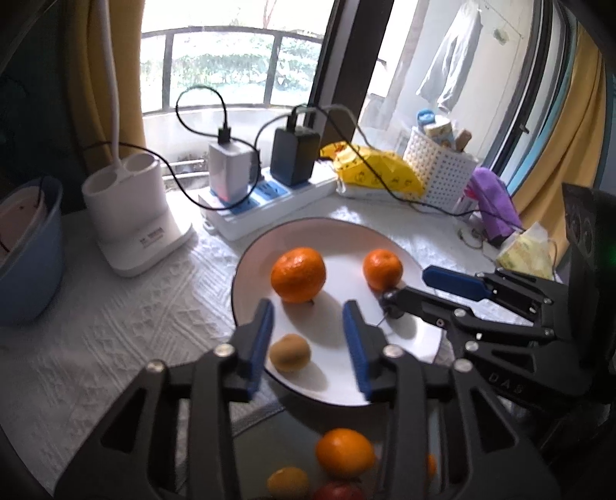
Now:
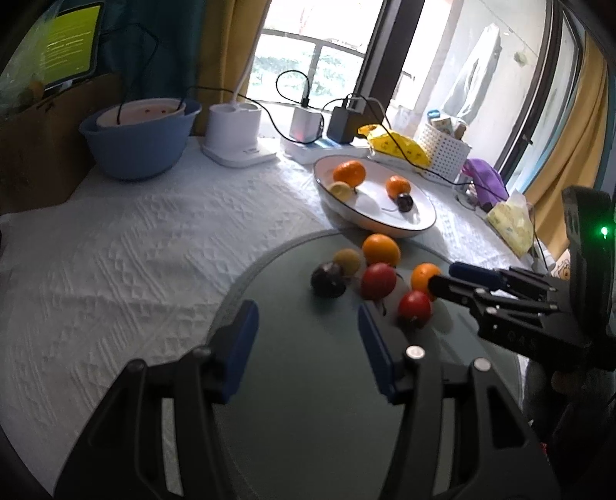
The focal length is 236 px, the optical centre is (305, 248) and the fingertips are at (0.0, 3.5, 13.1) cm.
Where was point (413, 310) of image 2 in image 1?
out of view
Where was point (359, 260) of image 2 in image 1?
[312, 484]
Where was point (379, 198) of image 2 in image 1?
[353, 292]
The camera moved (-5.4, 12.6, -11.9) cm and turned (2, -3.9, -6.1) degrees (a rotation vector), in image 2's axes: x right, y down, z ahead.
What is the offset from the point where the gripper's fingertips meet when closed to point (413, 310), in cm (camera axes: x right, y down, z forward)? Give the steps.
Match in image 1: out of view, so can't triangulate
Depth ~ 16.2 cm
Right of the camera ~ 8.2 cm
Down from the camera ~ 4.8 cm
Offset = (right, down, depth) - fingertips = (8.2, 4.8, 16.2) - (0.0, 3.5, 13.1) = (8.2, 1.3, 3.1) cm
Is that point where the fingertips would close? no
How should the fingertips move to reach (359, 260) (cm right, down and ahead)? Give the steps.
Match in image 1: (312, 484)
Lens distortion: too large to triangulate
Depth ~ 19.7 cm
Right of the camera = (x - centre x) * depth / focal length = (359 - 305) * 19.7 / 236 = 4.5 cm
Down from the camera = (y - centre y) * depth / focal length = (260 - 248) * 19.7 / 236 = 1.0 cm
Offset = (right, down, depth) - fingertips = (4.5, 1.0, 19.7) - (0.0, 3.5, 13.1) = (4.5, -2.5, 6.6) cm
Is that point where the fingertips would close? no
